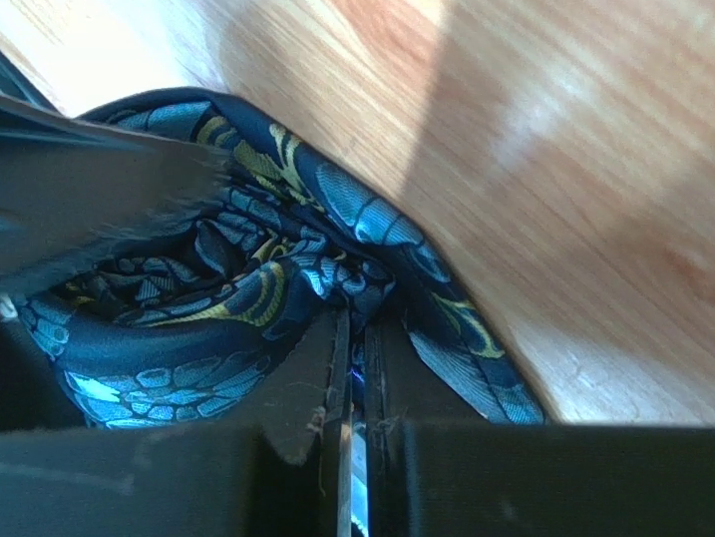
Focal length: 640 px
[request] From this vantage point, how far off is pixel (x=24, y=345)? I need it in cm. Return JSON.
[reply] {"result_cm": 18.3}
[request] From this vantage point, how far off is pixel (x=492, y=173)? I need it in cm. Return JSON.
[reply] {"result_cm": 8.9}
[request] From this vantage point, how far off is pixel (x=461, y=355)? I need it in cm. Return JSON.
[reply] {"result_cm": 12.6}
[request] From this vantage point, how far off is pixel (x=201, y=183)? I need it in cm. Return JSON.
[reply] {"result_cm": 11.6}
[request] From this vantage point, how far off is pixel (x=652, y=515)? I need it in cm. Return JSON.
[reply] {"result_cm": 3.1}
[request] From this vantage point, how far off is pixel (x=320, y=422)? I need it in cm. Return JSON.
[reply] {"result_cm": 8.1}
